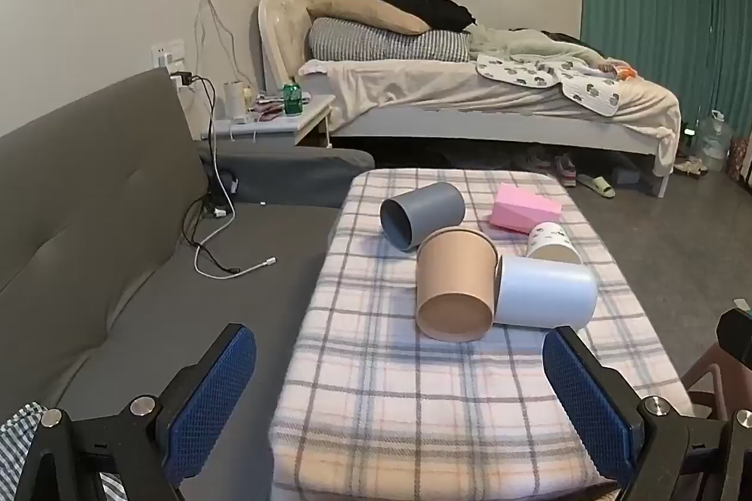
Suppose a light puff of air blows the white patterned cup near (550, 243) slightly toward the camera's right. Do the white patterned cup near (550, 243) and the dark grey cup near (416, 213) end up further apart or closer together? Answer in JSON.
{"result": "further apart"}
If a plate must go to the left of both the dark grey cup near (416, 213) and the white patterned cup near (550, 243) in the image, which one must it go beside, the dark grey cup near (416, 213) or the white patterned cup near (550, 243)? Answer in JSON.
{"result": "the dark grey cup"}
